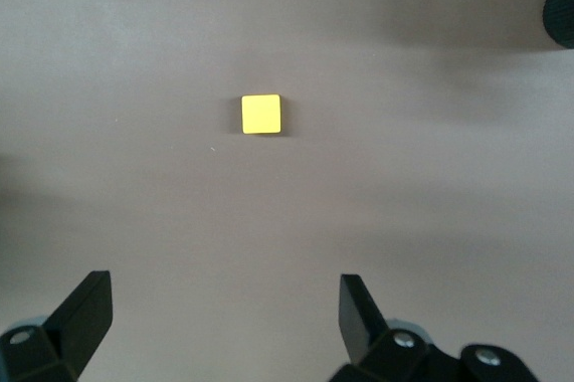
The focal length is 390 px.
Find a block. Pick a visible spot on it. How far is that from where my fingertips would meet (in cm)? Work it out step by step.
Where the fingertips would meet: pixel (229, 283), depth ≈ 16.4 cm
Block: pixel (261, 115), depth ≈ 51.1 cm
Ahead = object depth - fingertip depth = 51.1 - 16.4 = 34.7 cm
Right of the fingertips ≈ 2.0 cm
Down from the fingertips ≈ -9.5 cm
Distance = √(ahead² + right² + down²) = √(34.7² + 2.0² + (-9.5)²) = 36.0 cm
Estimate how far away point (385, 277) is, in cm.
58.3
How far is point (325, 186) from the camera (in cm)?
57.0
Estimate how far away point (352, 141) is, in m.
0.559
